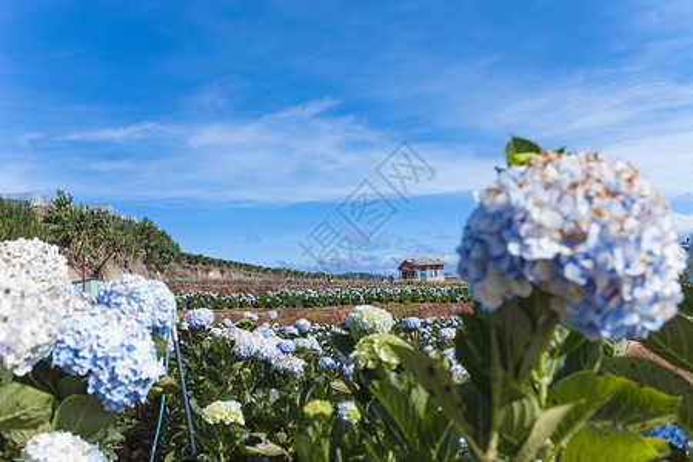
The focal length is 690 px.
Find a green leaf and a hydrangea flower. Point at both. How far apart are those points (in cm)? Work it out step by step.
Green leaf: at (610, 404), depth ≈ 59.6 cm
Hydrangea flower: at (576, 245), depth ≈ 58.0 cm
Difference in the image plane ≈ 14.1 cm
Depth difference = 59.6 - 58.0 = 1.6 cm
Distance = √(difference in the image plane² + depth difference²) = √(14.1² + 1.6²) = 14.2 cm
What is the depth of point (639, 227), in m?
0.581
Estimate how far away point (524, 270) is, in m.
0.579
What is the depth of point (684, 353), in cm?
62.0
